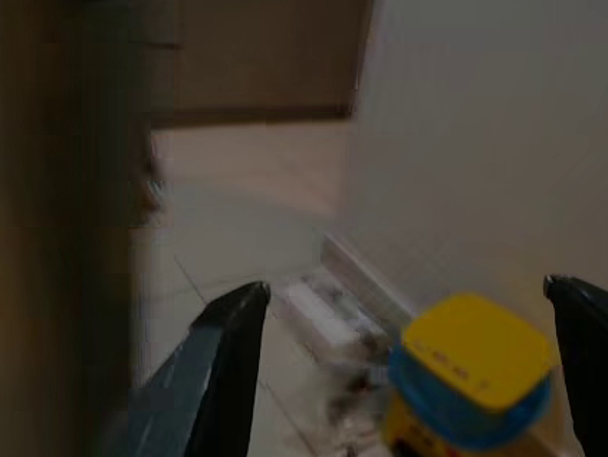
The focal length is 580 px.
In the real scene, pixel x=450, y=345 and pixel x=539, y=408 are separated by 18 cm, point to point.
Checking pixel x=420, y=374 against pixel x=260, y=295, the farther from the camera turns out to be pixel x=420, y=374.
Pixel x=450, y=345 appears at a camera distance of 101 cm.
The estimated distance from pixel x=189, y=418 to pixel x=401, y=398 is 102 cm.
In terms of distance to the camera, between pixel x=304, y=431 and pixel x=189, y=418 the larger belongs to pixel x=304, y=431.
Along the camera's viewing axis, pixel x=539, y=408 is 97 cm out.
